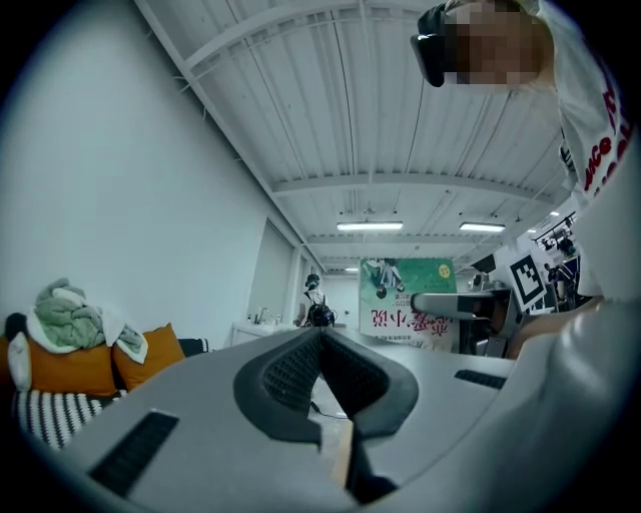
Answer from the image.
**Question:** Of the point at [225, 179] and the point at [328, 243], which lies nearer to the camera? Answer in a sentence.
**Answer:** I'd say the point at [225, 179].

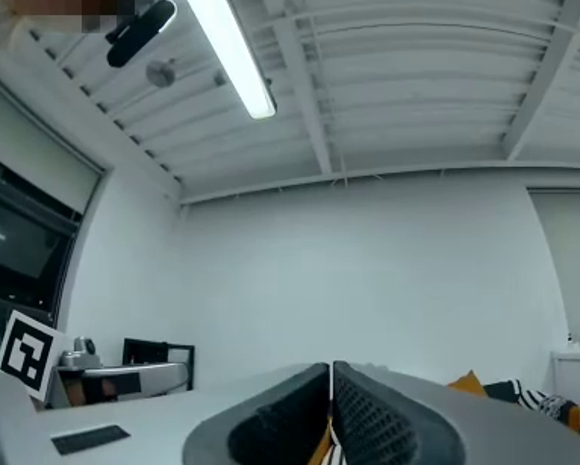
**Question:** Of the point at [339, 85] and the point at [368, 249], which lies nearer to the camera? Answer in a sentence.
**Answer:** I'd say the point at [339, 85].

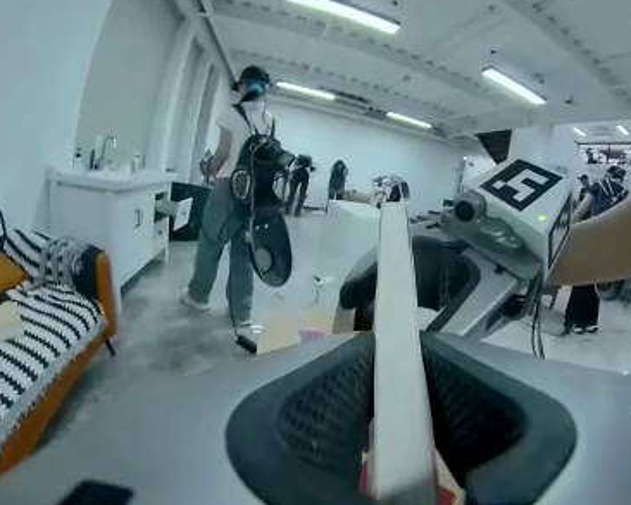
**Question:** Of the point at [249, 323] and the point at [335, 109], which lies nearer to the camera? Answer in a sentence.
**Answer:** I'd say the point at [249, 323].

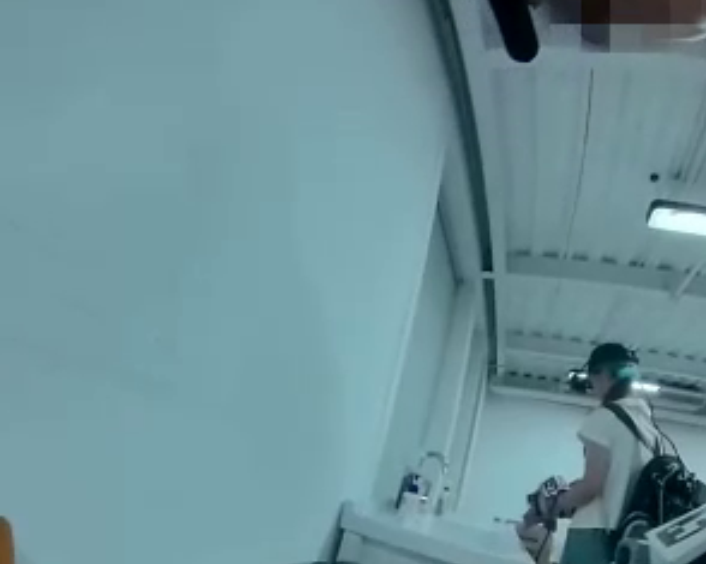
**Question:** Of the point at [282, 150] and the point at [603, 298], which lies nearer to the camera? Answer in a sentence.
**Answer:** I'd say the point at [282, 150].

